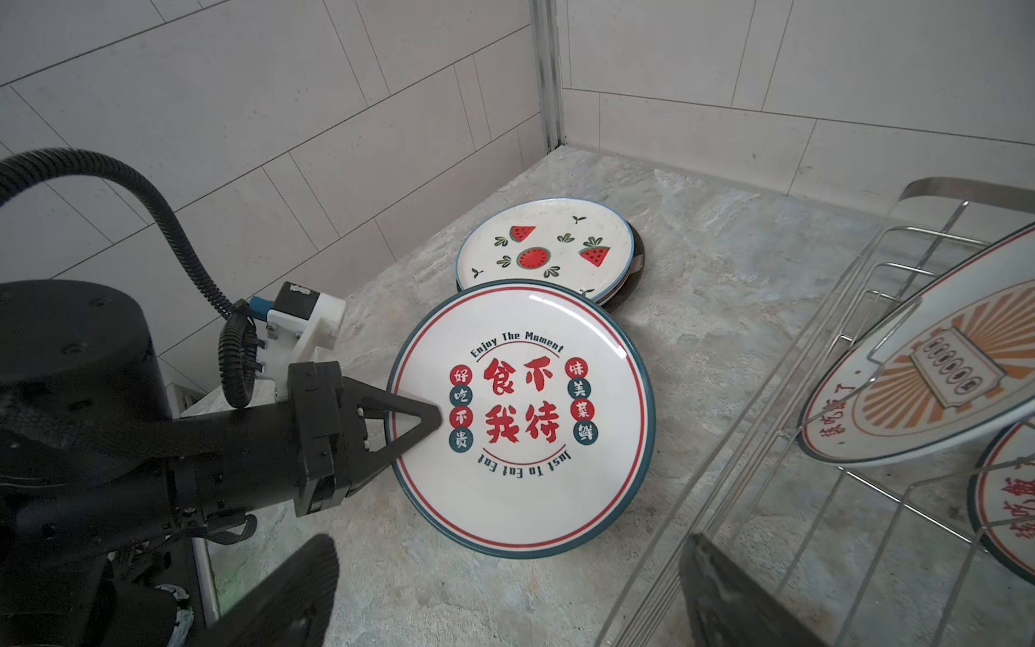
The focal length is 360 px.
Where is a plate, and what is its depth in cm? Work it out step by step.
Position in the image: (530, 468)
Opposite edges: (442, 425), (653, 409)
Size in the image = √((653 - 442)² + (425 - 409)²) = 212 px
Real size ≈ 15.7 cm
Depth = focal length × real size / size in the image = 360 × 15.7 / 212 = 26.7 cm
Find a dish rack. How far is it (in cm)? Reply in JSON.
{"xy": [860, 544], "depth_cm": 23.7}
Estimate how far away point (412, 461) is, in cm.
26.8
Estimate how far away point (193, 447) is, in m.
0.182
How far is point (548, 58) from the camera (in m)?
0.610
